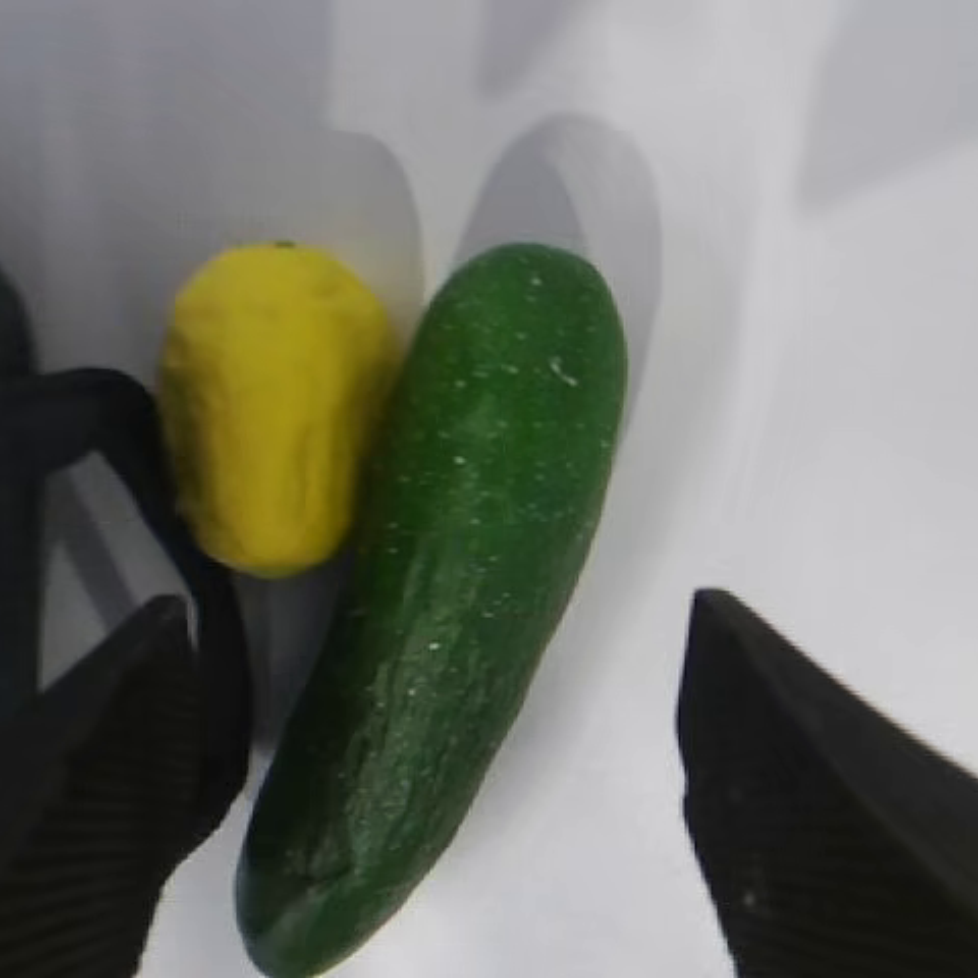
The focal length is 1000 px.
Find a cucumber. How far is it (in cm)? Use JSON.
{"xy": [492, 459], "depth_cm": 17.9}
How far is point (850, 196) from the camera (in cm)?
18.1
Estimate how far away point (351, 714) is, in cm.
20.0
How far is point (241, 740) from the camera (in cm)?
26.7
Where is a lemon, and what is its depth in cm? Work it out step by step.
Location: (280, 361)
Endpoints: (220, 560), (311, 250)
Size in the image = √((311 - 220)² + (560 - 250)²) = 323 px
Physical size ≈ 6.6 cm
Depth = focal length · physical size / size in the image = 1000 · 6.6 / 323 = 20.4 cm
